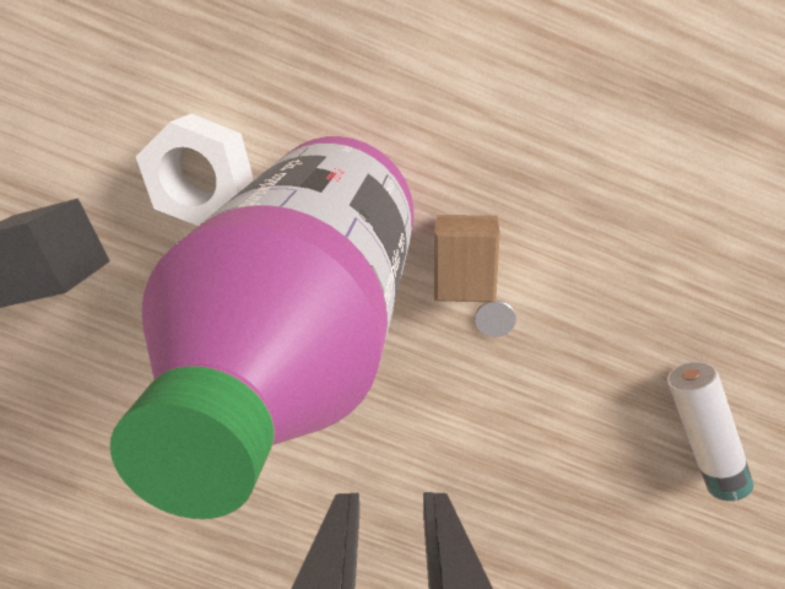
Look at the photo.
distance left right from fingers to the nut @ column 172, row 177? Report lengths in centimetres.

Maybe 9.4 centimetres to the left.

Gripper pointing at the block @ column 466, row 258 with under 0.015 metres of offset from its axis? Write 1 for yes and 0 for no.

0

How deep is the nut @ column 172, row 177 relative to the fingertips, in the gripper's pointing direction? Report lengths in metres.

About 0.155 metres along the axis.

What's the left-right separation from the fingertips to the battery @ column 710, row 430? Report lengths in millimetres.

Close to 145 millimetres to the right.

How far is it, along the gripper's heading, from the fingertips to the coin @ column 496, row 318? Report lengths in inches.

About 5.9 inches, forward only.

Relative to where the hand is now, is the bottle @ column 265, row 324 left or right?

My answer: left.

